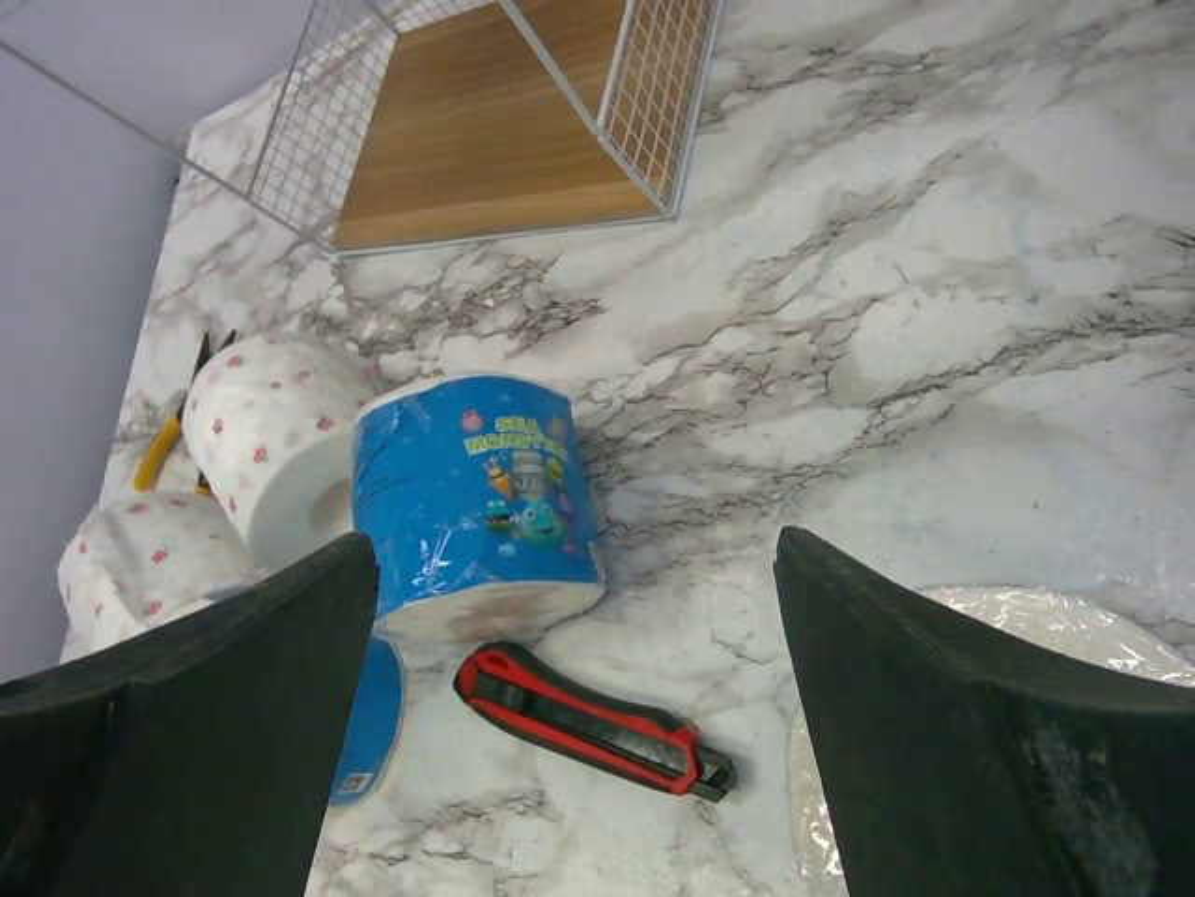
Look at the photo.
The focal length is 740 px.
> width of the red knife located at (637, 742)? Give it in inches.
Measured across, the red knife located at (637, 742) comes to 1.2 inches.
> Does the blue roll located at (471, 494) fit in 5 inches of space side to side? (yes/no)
yes
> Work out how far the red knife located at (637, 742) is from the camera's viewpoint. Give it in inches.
In camera coordinates, the red knife located at (637, 742) has a depth of 13.0 inches.
